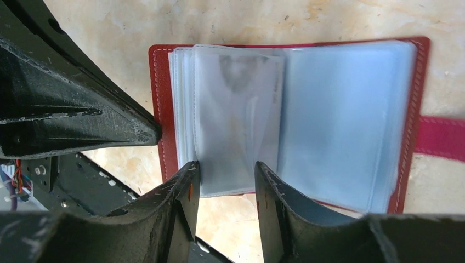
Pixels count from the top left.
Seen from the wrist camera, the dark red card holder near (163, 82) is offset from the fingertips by 38 millimeters left.
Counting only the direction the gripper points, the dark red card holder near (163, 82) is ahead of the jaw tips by 34 millimeters.
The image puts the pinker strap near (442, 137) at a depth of 126 millimeters.
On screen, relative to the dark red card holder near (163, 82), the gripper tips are lower.
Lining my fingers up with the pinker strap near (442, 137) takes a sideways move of 117 millimeters right.
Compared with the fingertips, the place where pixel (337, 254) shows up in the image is lower.
